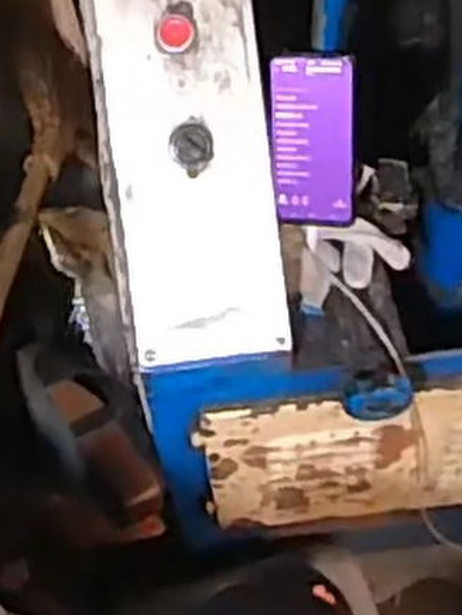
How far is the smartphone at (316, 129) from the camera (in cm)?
91.4
